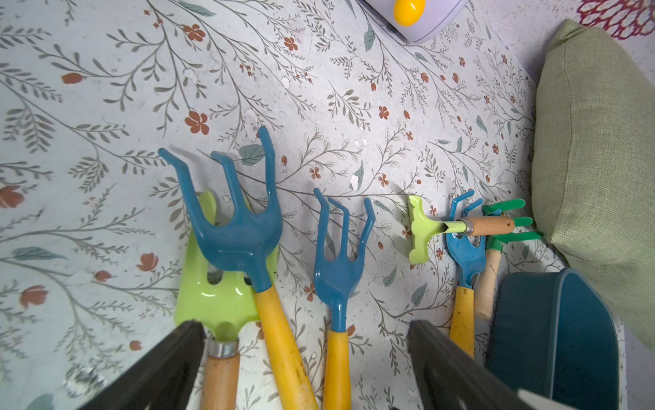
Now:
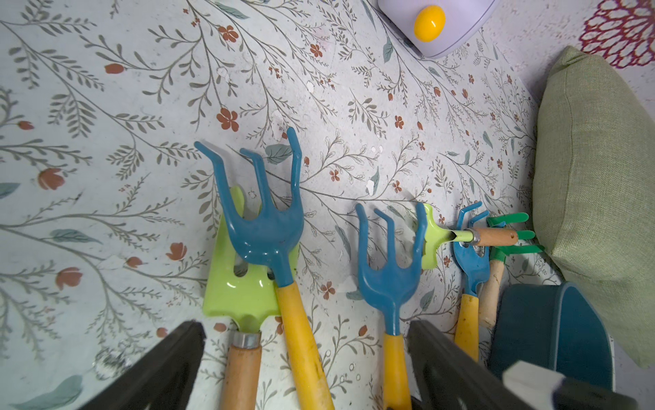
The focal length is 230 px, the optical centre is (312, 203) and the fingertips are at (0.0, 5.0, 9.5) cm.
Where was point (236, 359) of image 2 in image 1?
[211, 369]
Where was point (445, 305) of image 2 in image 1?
[439, 298]
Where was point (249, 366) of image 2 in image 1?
[225, 375]
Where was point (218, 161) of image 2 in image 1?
[183, 167]
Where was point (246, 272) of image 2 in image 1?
[221, 279]
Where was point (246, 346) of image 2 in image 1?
[222, 355]
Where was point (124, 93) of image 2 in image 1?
[84, 103]
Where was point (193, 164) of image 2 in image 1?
[161, 171]
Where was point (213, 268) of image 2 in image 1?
[185, 277]
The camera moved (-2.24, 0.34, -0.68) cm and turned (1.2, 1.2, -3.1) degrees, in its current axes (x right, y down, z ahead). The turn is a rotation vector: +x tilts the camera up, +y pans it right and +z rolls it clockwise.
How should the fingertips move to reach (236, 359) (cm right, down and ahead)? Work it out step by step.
Match in image 1: (211, 369)
Lens distortion: small
Corrected for the turn = (211, 369) rotated by (-1.2, -1.2, 3.1) degrees = (194, 372)
Parallax in x = 194 - 236 = -42 px
Pixels from centre = 194 - 312 = -118 px
Depth = (focal length * move right - pixels from centre * move ahead) / parallax = (230 * (-2.24) - (-118) * (-0.68)) / (-42) = (-515.2 - 80.24) / (-42) = -595.44 / (-42) = 14.2 cm
Right of the camera: about -4.6 cm
Down from the camera: about 9.0 cm
Offset = (right, down, depth) - fingertips = (-4.6, 9.0, 14.2) - (0.0, 5.0, 9.5) = (-4.6, 4.0, 4.7) cm
Between the fingers? no
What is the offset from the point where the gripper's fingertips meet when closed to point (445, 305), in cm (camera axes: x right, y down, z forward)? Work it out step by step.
Match in image 1: (439, 298)
Lens distortion: small
Corrected for the turn = (439, 298) rotated by (-1.2, -1.2, 3.1) degrees = (429, 309)
Parallax in x = 429 - 445 = -16 px
Pixels from centre = 429 - 312 = 117 px
Depth = (focal length * move right - pixels from centre * move ahead) / parallax = (230 * (-2.24) - 117 * (-0.68)) / (-16) = (-515.2 - (-79.56)) / (-16) = -435.64 / (-16) = 27.2 cm
Right of the camera: about 16.0 cm
Down from the camera: about 11.3 cm
Offset = (right, down, depth) - fingertips = (16.0, 11.3, 27.2) - (0.0, 5.0, 9.5) = (16.0, 6.3, 17.7) cm
Between the fingers? no
